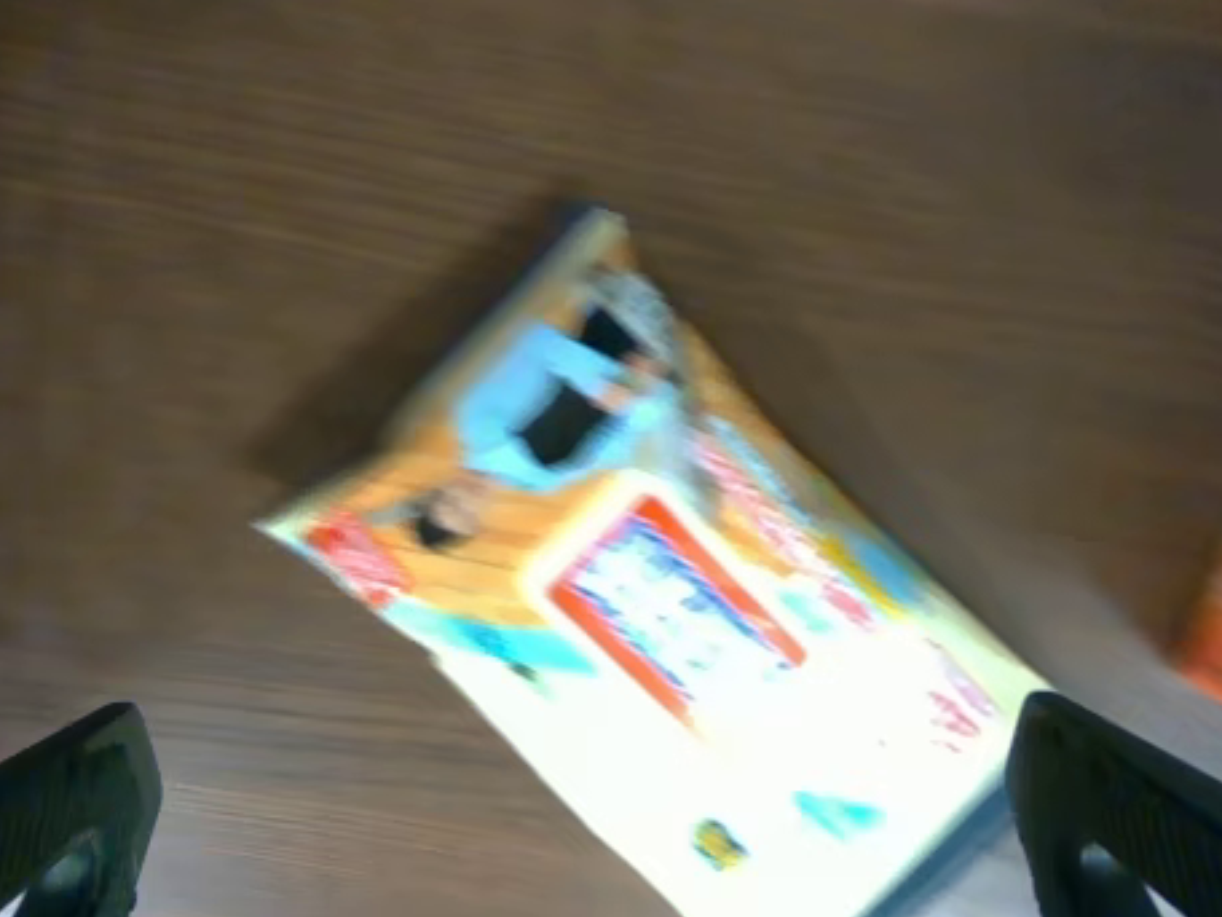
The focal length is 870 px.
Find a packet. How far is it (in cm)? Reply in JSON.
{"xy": [714, 655], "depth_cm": 25.5}
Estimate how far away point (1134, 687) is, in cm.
28.3
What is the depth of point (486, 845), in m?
0.287
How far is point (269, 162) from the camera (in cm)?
27.0
